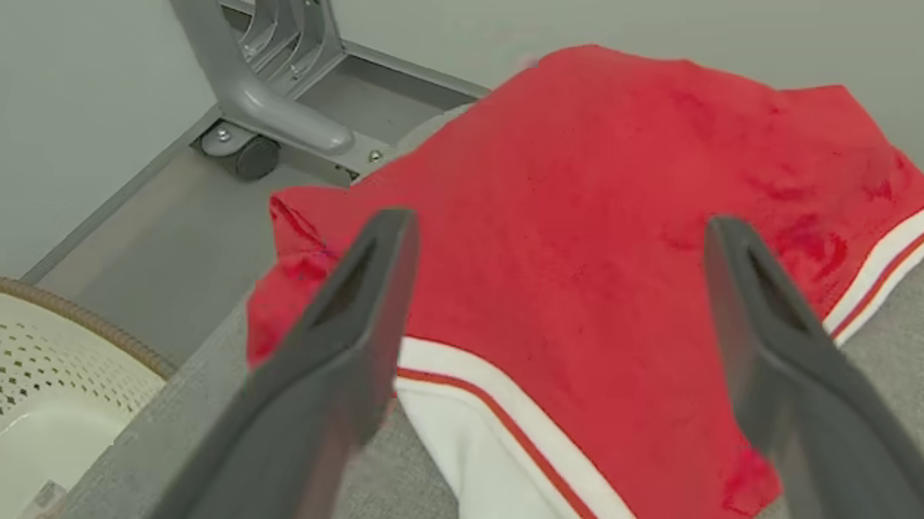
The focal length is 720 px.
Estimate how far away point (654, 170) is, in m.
0.232
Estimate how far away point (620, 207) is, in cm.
22.4
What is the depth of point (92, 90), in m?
0.628
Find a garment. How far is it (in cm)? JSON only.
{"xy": [561, 395], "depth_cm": 19.5}
